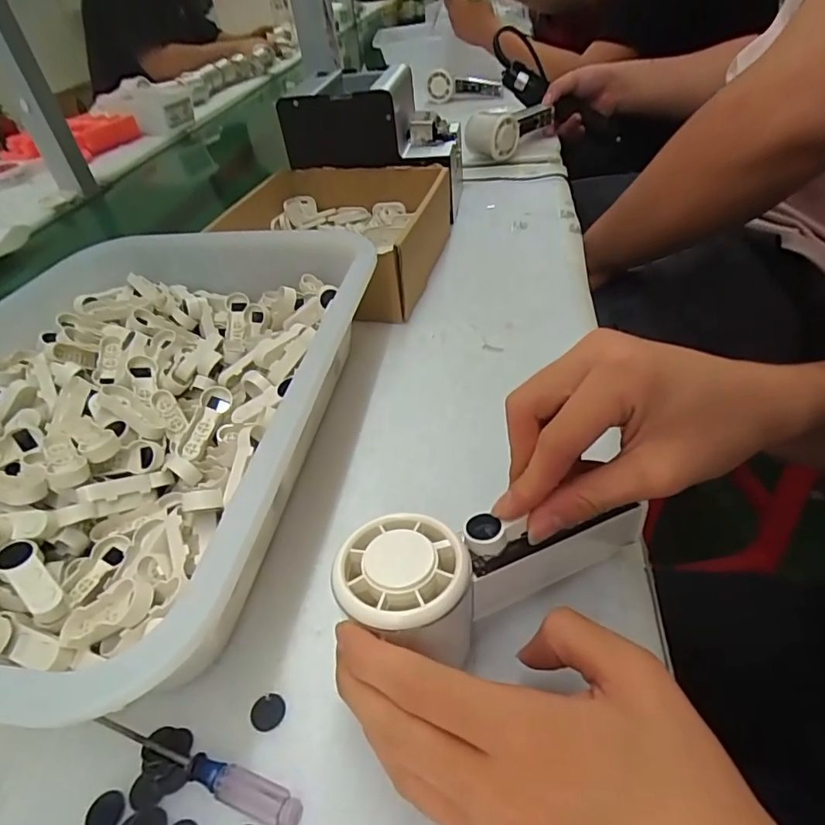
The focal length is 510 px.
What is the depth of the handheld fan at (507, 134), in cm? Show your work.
Edges: (464, 135), (553, 123)
Actual size ≈ 13.4 cm
Size in pixels = √((553 − 464)² + (135 − 123)²) = 90 px
Depth = focal length × actual size / size in pixels = 510 × 13.4 / 90 = 75.9 cm
